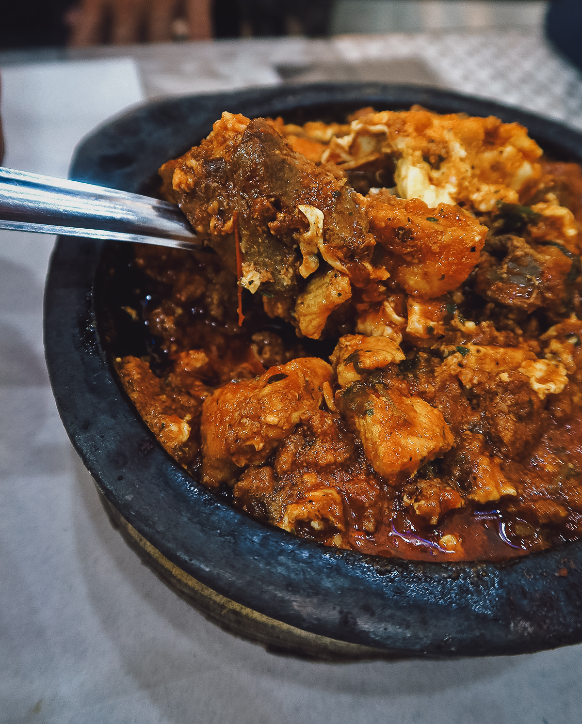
**Question:** Check whether the width of the browned meat piece at (269, 206) is under 4.8 centimetres.
**Answer:** Yes

**Question:** How far off is the dark bowl base at (237, 612) from whoever took this picture? Reply in plain English.
**Answer:** It's 15.0 centimetres away.

**Question:** Can u tell how long the browned meat piece at (269, 206) is
Reply in plain English.
**Answer:** Roughly 5.3 centimetres.

**Question:** dist the browned meat piece at (269, 206) to the dark bowl base at (237, 612)? Reply in plain English.
**Answer:** Estimated: 9.2 centimetres.

